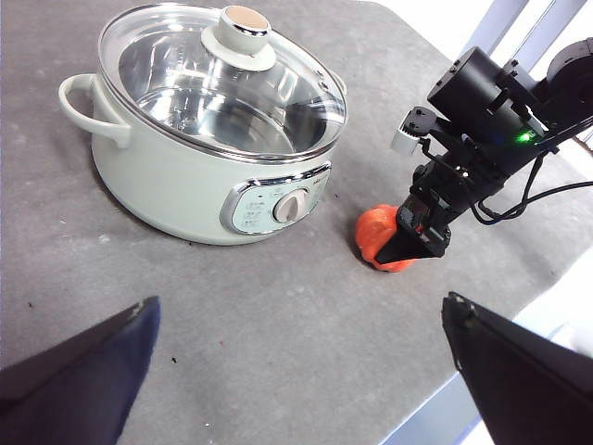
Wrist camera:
Input: I need the width of the pot. Round it.
Output: approx. 0.24 metres
Input: distance camera the pot
Round it.
Output: approx. 0.36 metres
Input: Say how far the pumpkin at [376, 234] is from the pot at [157, 175]. Round it.
Output: approx. 0.25 metres
